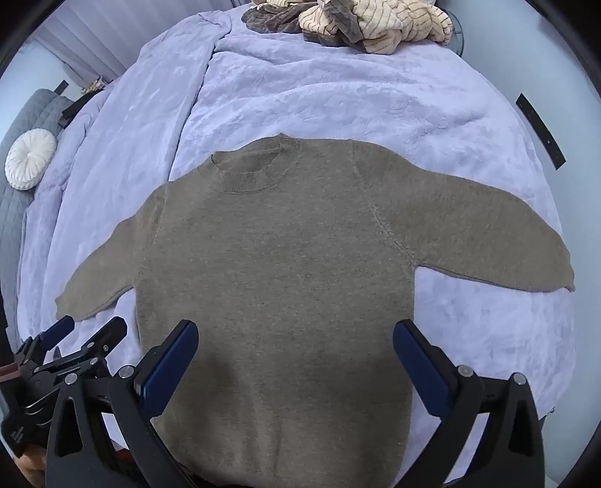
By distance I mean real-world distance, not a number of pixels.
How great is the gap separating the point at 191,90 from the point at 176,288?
1.706 feet

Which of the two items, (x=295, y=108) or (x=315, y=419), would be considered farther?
(x=295, y=108)

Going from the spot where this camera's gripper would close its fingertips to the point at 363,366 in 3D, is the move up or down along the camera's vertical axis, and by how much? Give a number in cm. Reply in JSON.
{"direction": "down", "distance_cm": 9.9}

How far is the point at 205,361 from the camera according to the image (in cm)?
28.3

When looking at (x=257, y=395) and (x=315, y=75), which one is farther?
(x=315, y=75)

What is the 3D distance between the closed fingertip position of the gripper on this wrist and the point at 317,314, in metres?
0.158

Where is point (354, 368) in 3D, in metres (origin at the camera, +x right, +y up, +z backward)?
(0.074, -0.138, -0.255)

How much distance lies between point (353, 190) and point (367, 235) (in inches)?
2.65

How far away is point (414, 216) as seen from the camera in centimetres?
27.9

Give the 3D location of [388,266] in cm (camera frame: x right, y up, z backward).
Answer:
(12.0, -1.2, -27.7)

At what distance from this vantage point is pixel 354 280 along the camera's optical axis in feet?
0.925

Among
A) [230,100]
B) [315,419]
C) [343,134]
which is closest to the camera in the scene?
[315,419]

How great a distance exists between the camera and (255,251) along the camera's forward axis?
0.306m

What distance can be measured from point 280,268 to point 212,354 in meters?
0.154

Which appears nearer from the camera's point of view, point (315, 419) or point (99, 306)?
point (315, 419)

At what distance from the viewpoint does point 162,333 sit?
309 mm

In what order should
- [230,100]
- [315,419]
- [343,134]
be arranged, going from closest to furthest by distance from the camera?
[315,419]
[343,134]
[230,100]

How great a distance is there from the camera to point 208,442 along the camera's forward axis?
9.63 inches

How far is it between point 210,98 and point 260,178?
0.312 meters

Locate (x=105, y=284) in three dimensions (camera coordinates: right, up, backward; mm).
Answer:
(-391, -58, -358)

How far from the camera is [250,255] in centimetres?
30.6

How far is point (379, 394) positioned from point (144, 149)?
0.668 meters

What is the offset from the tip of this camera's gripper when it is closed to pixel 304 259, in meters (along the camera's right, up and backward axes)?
(0.012, 0.033, -0.167)

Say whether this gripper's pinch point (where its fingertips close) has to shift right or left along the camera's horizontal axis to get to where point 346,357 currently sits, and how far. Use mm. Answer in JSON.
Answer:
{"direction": "right", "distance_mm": 63}

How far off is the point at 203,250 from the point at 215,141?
216mm

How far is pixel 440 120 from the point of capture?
276 mm

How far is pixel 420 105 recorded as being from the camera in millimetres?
287
